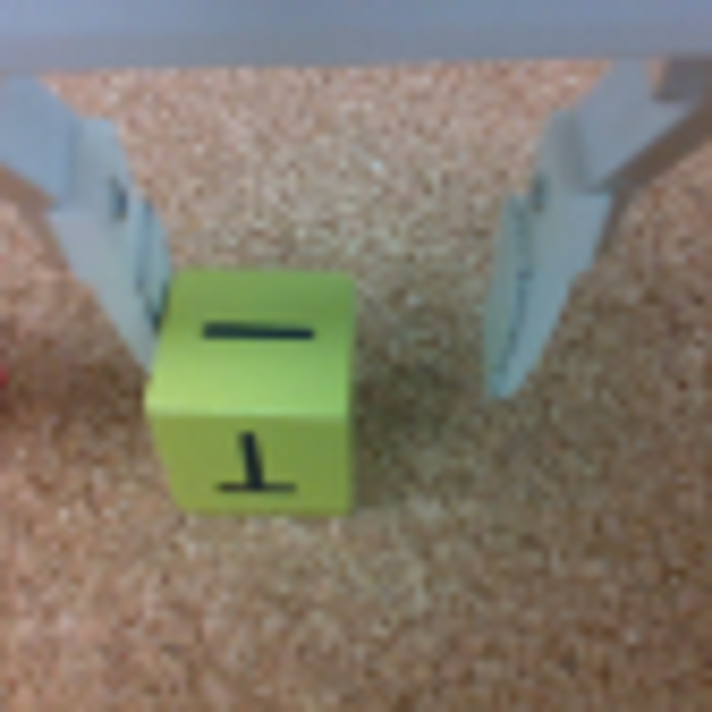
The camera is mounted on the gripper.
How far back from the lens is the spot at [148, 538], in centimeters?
16.7
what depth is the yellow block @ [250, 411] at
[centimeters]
15.3
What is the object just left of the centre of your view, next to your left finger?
It is a yellow-green block with black markings on its faces.
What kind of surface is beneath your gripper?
A speckled brown, cork-like surface
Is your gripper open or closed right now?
Open
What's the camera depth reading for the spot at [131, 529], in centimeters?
16.8
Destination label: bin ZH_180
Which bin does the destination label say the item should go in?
The label says it should go in bin ZH_180.
